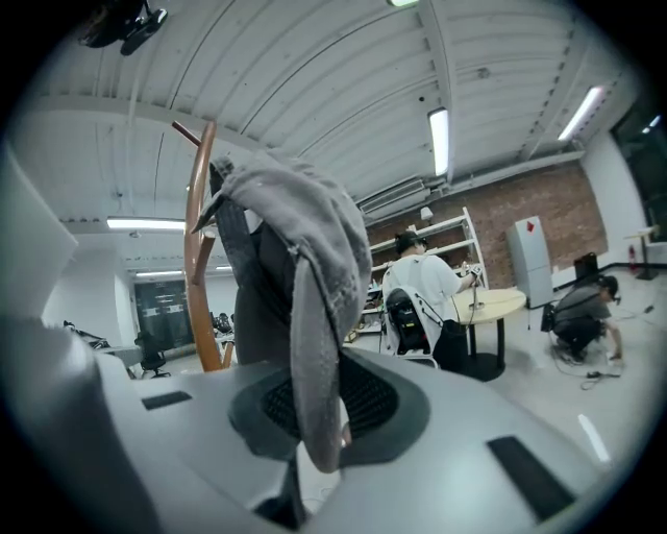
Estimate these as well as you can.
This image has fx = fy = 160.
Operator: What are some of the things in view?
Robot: Clothing, a wooden rack, people, a table, shelves, a cabinet, an office chair, ceiling lights
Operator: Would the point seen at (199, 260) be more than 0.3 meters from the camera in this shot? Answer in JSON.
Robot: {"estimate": false}
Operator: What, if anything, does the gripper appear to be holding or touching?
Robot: The lower end of a grey garment hangs down at the gripper, but it isn't clear whether it is being gripped.
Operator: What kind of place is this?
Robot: An indoor workspace or lab
